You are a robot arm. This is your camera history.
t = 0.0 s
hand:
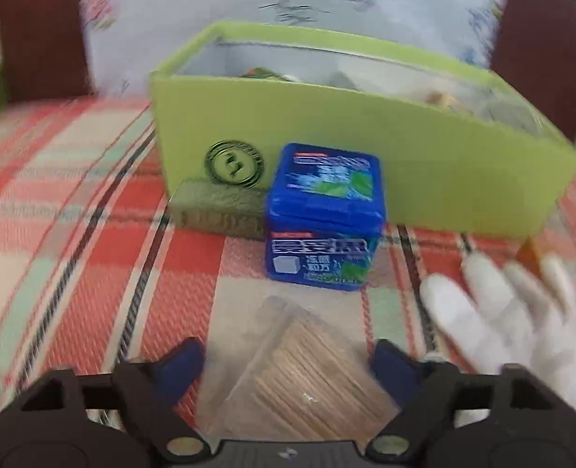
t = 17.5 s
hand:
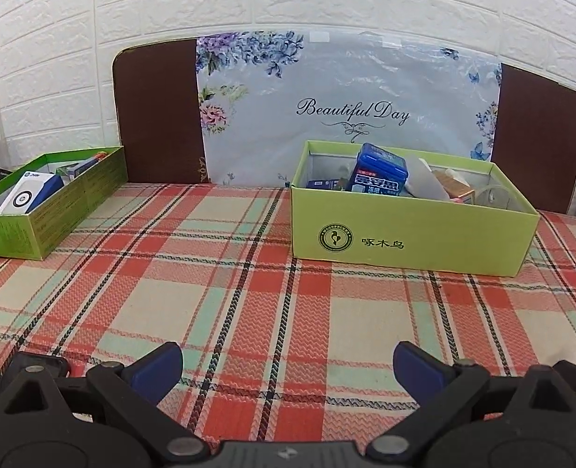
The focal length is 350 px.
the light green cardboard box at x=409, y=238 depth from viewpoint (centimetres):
34.6
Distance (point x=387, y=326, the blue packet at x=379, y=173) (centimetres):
15.0
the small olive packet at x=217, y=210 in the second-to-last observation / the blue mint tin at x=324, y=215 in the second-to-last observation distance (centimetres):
6.8
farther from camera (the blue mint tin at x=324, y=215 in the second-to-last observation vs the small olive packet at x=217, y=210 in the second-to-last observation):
small olive packet
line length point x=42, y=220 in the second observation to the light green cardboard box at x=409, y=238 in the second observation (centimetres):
44.6
